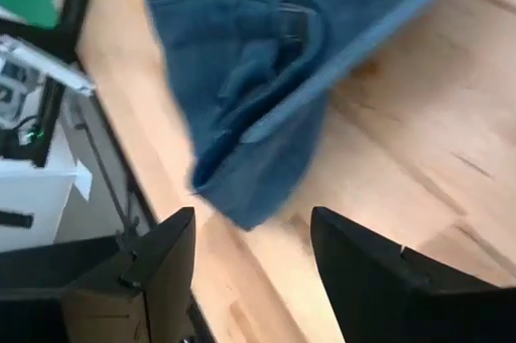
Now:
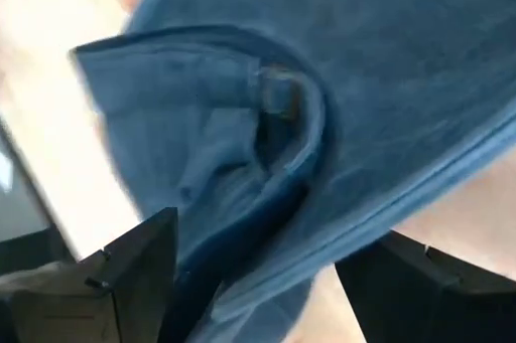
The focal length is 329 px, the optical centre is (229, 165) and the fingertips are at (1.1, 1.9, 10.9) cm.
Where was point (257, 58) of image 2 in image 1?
out of view
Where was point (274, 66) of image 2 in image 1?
[290, 4]
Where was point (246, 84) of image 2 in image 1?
[270, 19]
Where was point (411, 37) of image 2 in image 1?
out of view
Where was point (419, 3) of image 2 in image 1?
out of view
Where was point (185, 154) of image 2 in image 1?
[224, 75]
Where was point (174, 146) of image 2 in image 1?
[216, 69]
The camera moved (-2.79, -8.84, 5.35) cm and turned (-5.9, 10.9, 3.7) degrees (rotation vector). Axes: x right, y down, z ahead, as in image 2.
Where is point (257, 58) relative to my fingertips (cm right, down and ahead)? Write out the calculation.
Same point in image 1: out of view, so can't triangulate
Depth by eye ≈ 14.7 cm
Right of the camera = (x - centre x) * depth / focal length = (257 - 229) * 14.7 / 329 = 1.3 cm
Down from the camera = (y - centre y) * depth / focal length = (58 - 165) * 14.7 / 329 = -4.8 cm
From the fingertips = (right, down, depth) - fingertips = (1.3, -4.8, 14.7) - (1.1, 1.9, 10.9) = (0.2, -6.7, 3.8) cm
Between the fingers? no
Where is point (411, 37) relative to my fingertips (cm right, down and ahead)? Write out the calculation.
Same point in image 1: out of view, so can't triangulate
Depth by eye ≈ 12.2 cm
Right of the camera = (x - centre x) * depth / focal length = (411 - 229) * 12.2 / 329 = 6.7 cm
Down from the camera = (y - centre y) * depth / focal length = (37 - 165) * 12.2 / 329 = -4.7 cm
From the fingertips = (right, down, depth) - fingertips = (6.7, -4.7, 12.2) - (1.1, 1.9, 10.9) = (5.6, -6.6, 1.3) cm
Between the fingers? no
